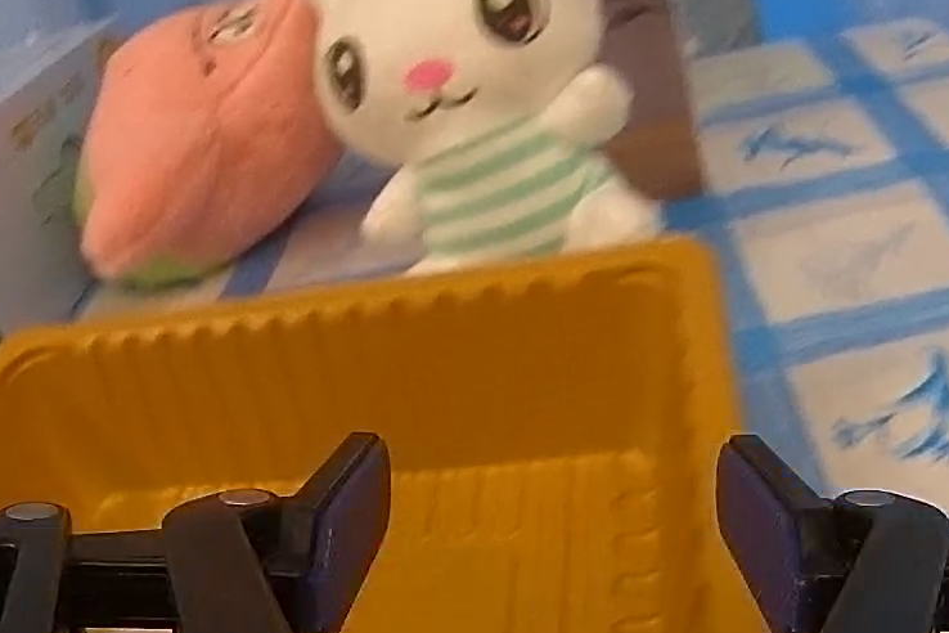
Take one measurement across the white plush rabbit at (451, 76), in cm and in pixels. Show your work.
Real size ≈ 12.2 cm
Edge pixels: (327, 116), (601, 30)
Size in pixels = √((601 - 327)² + (116 - 30)²) = 287 px
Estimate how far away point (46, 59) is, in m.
0.543
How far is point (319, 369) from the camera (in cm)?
32.0
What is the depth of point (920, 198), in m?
0.423
